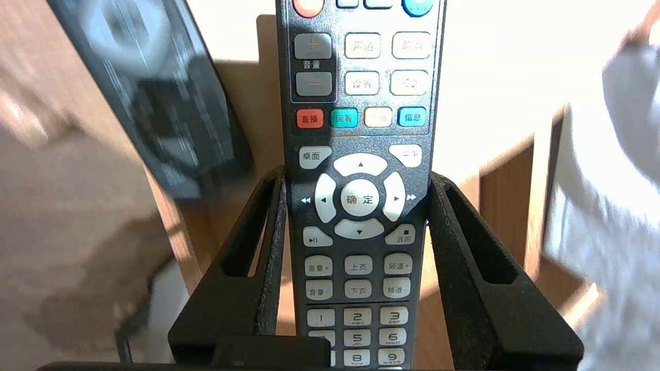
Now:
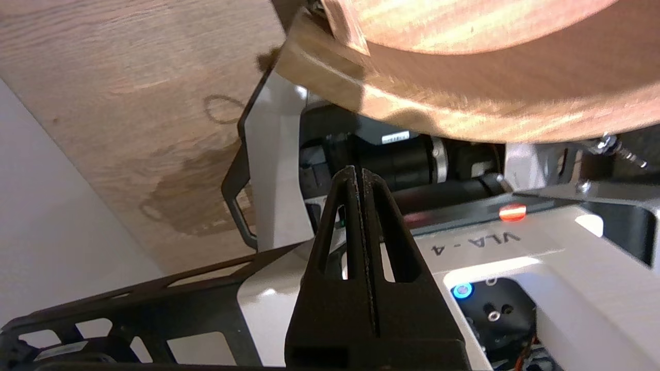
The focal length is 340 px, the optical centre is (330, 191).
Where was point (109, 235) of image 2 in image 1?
out of view
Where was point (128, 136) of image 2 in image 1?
[40, 250]
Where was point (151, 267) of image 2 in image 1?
out of view
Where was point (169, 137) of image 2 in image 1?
[85, 257]
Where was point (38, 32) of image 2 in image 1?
out of view
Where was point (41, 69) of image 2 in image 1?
out of view
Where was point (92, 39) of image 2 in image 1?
[36, 164]
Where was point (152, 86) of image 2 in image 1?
[83, 211]
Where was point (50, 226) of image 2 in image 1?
out of view
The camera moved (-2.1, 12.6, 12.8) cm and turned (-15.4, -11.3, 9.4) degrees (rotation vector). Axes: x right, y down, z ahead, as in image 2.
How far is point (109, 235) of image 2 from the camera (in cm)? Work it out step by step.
Match in image 1: out of view, so can't triangulate
Depth ≈ 82.5 cm
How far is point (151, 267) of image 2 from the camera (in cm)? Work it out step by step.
Match in image 1: out of view, so can't triangulate
Depth ≈ 92.4 cm
